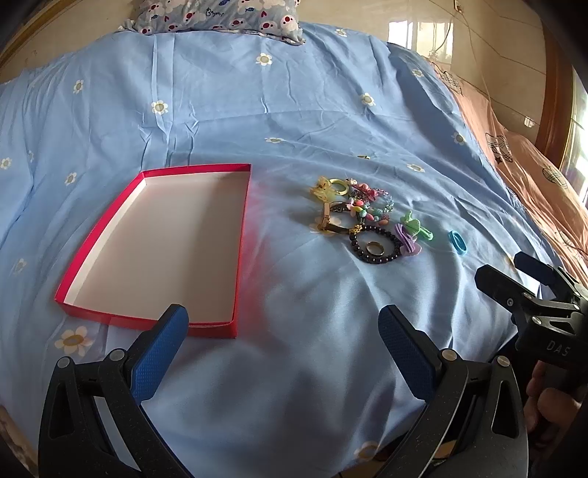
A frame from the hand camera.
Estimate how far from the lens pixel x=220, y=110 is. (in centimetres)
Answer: 51.8
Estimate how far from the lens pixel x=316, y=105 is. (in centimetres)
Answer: 55.1
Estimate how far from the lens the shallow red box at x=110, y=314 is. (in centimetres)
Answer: 15.1
